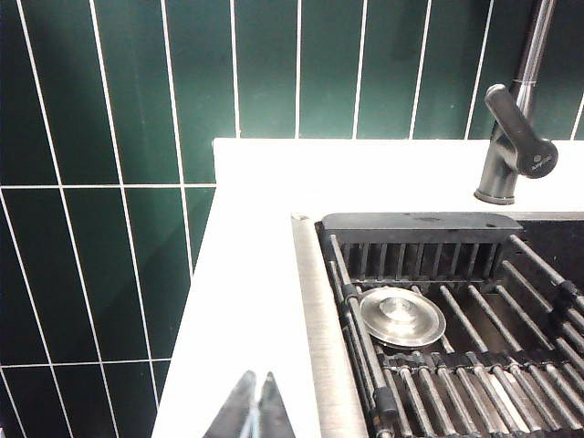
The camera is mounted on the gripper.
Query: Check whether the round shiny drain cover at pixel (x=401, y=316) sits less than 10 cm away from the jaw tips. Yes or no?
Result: no
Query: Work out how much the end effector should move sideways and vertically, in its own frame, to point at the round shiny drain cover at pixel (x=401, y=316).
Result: right 10.2 cm, down 18.5 cm
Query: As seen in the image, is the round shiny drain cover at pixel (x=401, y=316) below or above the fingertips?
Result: above
